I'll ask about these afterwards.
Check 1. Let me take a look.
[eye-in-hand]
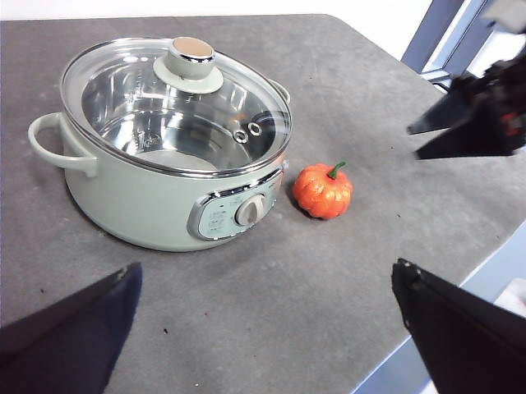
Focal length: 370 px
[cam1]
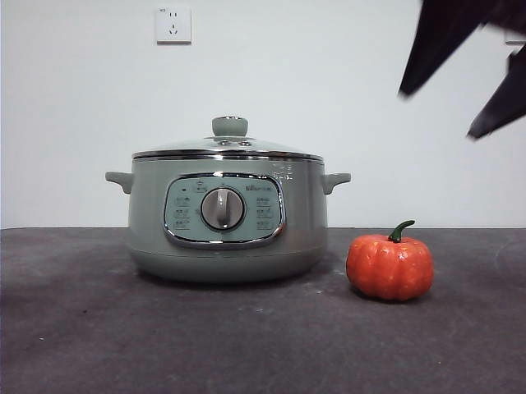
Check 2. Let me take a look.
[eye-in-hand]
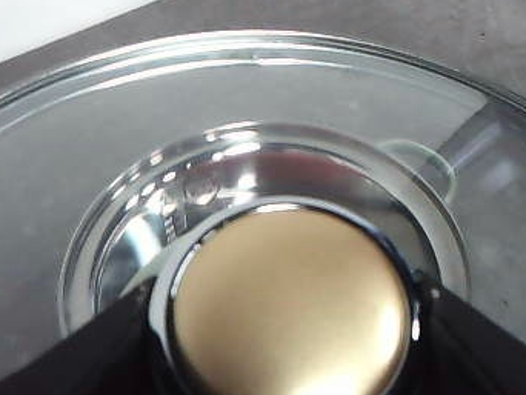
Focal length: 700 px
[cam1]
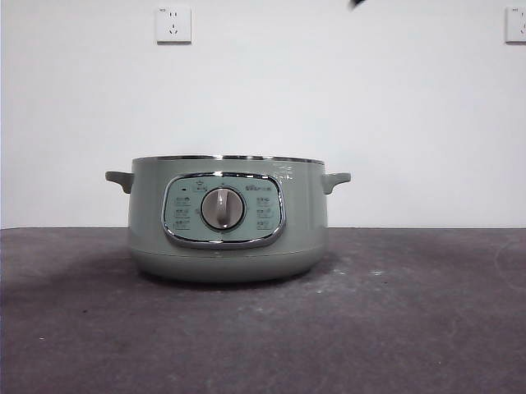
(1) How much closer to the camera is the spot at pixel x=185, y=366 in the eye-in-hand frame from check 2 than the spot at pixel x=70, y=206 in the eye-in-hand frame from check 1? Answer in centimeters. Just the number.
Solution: 34
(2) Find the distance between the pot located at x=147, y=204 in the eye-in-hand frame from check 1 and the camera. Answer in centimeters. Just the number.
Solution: 35
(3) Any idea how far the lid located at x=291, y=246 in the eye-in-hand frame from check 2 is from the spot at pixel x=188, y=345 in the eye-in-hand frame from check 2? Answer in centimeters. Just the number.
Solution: 2
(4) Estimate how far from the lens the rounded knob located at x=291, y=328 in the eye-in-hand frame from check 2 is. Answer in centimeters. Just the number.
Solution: 10
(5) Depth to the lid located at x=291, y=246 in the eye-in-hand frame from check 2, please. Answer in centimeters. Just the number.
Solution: 11
